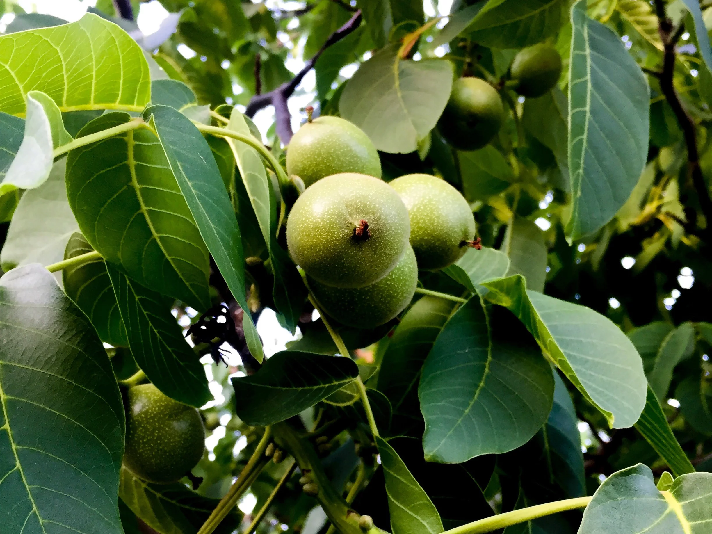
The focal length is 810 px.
Question: Where along the depth axis is the point at <26, 308>, counting from the camera? Answer in m. Round it.
Answer: Approx. 0.27 metres

Question: Estimate how far from the lens the leaf midrib seen at <146, 211> is. Answer in m. Round it.
Answer: Approx. 0.30 metres

Question: Could you estimate how far the yellow-green stem seen at <251, 144> is from the camera? Answer in m. Round it.
Answer: Approx. 0.31 metres

Question: How far does the green walnut seen at <348, 230> lie from the point of view of this shot? Answer in m. Round it.
Answer: Approx. 0.29 metres

